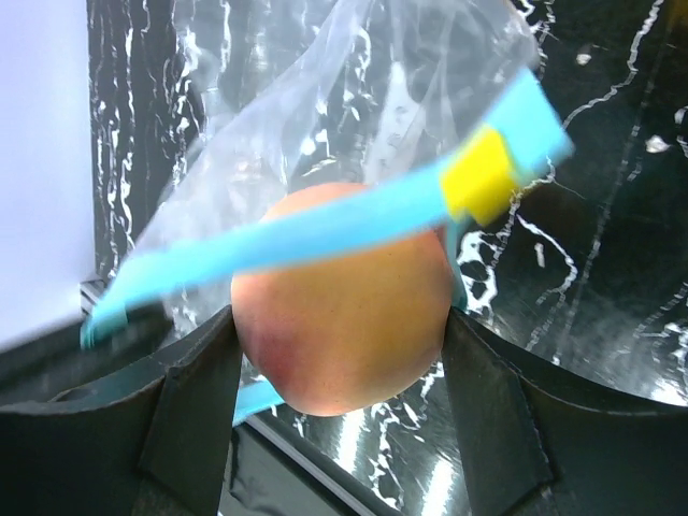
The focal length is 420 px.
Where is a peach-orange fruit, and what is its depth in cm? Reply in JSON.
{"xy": [344, 312], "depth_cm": 11.4}
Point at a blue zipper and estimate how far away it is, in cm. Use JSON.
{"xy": [323, 227], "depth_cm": 9.8}
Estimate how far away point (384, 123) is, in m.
0.25
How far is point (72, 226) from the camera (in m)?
0.59
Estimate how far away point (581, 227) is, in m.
0.19
